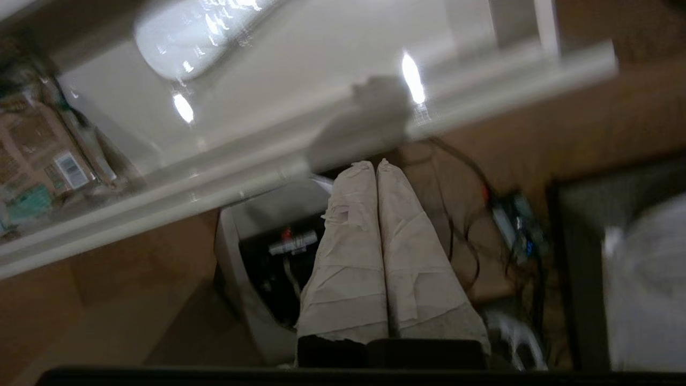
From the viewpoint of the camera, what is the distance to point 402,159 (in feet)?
3.18

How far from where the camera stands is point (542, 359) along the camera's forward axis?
3.723 feet

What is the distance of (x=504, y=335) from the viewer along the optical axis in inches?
44.56

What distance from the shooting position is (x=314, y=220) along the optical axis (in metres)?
0.80

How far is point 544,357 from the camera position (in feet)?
3.72

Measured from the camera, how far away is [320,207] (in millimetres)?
782

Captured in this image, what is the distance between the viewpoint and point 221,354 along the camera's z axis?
1.04 m

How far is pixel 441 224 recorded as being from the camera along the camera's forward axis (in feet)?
3.38
